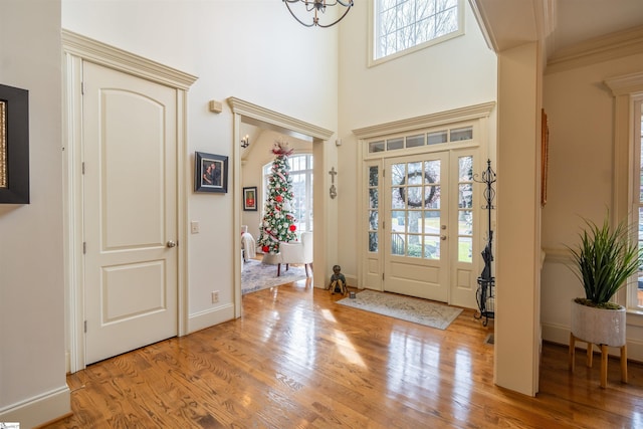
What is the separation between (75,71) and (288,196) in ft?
15.4

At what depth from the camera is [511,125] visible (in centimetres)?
201

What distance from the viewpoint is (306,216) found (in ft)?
25.5

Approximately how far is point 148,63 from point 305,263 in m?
3.95

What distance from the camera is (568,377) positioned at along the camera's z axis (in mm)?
2221

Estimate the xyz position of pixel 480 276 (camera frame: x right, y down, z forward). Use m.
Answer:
(1.83, 0.72, 3.47)

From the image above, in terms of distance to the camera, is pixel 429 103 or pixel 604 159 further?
pixel 429 103

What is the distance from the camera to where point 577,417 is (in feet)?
5.86

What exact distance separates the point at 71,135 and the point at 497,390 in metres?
3.58

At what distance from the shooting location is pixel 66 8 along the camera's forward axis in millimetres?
2250

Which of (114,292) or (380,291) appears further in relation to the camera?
(380,291)

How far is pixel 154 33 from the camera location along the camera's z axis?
9.06 ft

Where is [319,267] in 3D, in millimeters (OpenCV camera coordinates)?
(-24, 836, 4738)

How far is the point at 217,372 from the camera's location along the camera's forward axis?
2287 millimetres

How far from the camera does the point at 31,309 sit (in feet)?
5.56

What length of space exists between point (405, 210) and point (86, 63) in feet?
12.2

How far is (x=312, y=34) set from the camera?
4.52m

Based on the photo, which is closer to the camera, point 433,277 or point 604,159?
point 604,159

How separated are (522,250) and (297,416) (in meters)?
1.77

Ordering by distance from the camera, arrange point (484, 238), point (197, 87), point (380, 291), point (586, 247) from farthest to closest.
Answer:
point (380, 291) → point (484, 238) → point (197, 87) → point (586, 247)

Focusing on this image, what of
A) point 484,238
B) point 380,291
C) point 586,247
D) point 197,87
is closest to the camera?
point 586,247

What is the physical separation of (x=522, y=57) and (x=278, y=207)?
525cm

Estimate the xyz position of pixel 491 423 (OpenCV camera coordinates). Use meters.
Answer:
(0.97, 1.20, 1.73)
